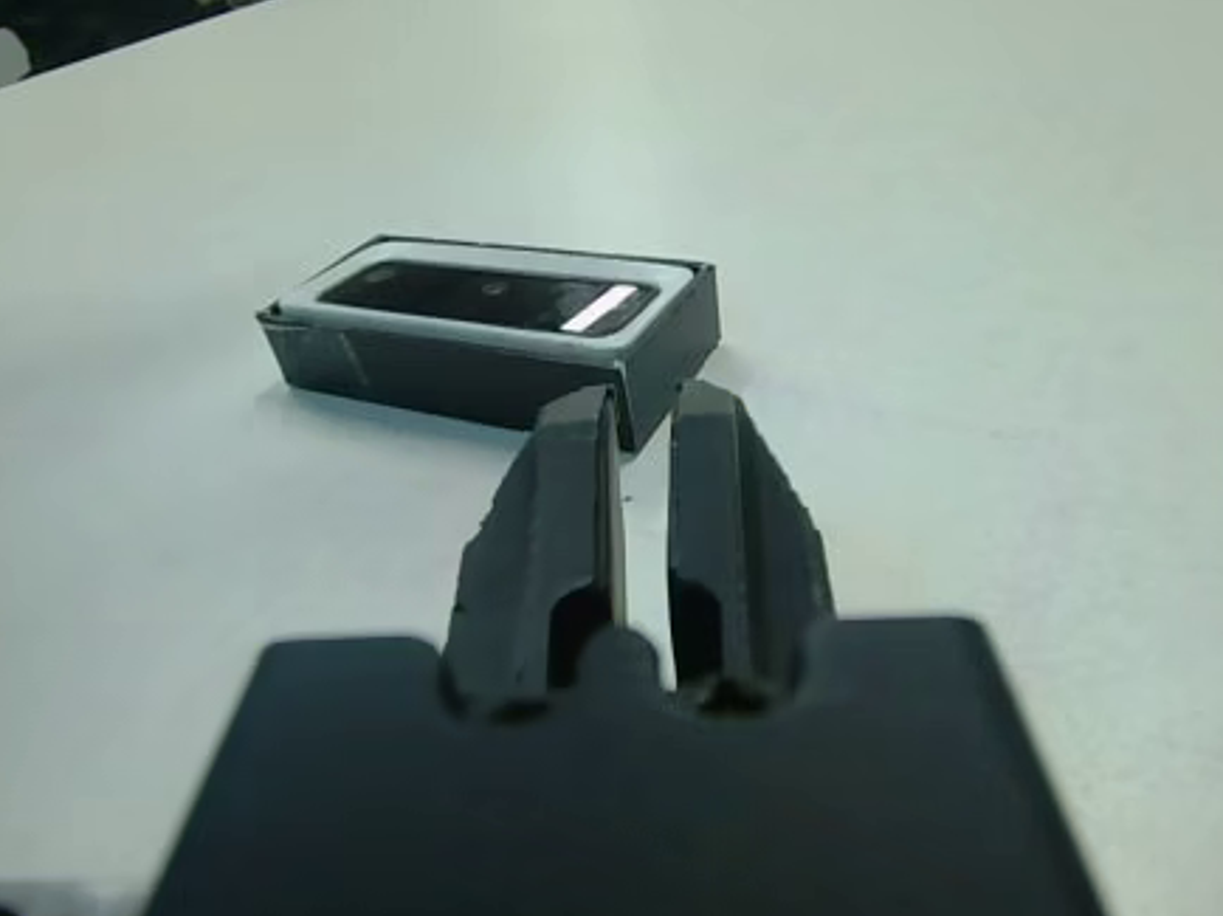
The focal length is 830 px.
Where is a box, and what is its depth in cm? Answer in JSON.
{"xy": [491, 325], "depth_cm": 19.0}
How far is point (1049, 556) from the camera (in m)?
0.143
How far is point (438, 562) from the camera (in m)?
0.162
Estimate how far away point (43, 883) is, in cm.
12.0
